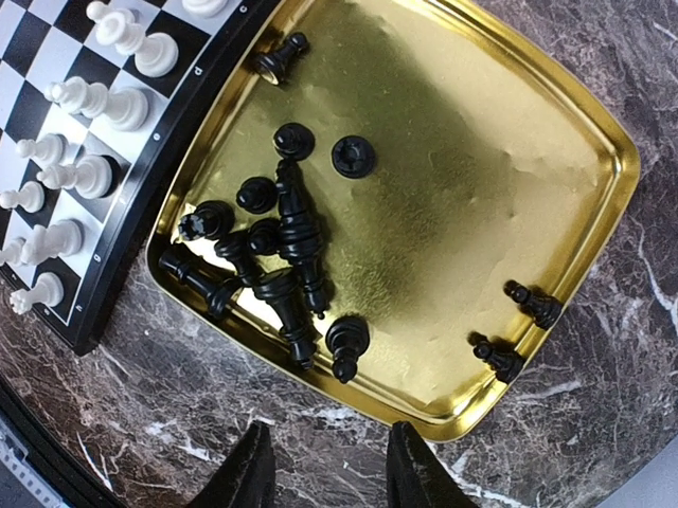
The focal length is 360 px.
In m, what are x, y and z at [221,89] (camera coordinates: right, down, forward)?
(-0.042, -0.065, 0.129)

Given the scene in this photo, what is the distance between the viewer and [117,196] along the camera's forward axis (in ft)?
0.456

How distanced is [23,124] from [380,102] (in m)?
0.181

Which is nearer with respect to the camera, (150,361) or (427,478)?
(427,478)

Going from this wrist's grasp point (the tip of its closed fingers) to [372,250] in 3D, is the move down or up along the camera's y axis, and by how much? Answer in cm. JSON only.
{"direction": "up", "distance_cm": 5.4}

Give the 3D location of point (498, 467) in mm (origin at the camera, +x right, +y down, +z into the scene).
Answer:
(101, 127, 175)

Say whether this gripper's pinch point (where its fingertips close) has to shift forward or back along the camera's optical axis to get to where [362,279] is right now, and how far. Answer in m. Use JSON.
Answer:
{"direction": "forward", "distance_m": 0.062}

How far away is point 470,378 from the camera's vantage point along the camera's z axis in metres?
0.163

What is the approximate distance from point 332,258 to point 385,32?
0.331 feet

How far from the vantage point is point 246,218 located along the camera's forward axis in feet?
0.502

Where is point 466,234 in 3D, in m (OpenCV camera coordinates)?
(0.059, -0.009, 0.149)

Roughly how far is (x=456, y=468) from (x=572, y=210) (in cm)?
15.4

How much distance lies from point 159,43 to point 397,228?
124mm

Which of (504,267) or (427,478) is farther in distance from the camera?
(504,267)

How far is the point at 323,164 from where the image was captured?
0.482ft

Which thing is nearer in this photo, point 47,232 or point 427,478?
point 427,478

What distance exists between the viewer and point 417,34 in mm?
132

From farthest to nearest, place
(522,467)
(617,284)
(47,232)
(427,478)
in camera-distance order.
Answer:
(522,467) > (617,284) > (47,232) > (427,478)

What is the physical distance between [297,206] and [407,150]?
51mm

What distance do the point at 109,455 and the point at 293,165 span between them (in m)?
0.229

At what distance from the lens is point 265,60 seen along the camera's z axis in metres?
0.126

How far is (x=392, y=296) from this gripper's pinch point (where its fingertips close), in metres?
0.076

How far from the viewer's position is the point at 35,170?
13.9 cm

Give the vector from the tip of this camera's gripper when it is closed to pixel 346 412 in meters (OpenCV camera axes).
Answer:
(0.008, 0.027, 0.078)

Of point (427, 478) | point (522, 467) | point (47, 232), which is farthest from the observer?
point (522, 467)

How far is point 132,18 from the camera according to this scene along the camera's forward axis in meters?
0.120

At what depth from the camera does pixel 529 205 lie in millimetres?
144
